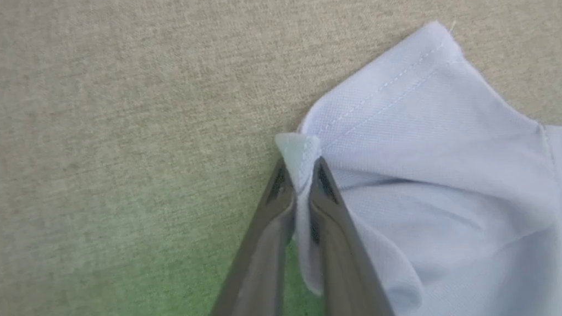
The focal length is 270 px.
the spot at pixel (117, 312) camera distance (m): 0.09
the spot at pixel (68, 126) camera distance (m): 0.09
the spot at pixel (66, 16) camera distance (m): 0.09
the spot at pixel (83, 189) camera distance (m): 0.09
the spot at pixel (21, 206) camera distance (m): 0.09
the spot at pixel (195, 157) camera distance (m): 0.09
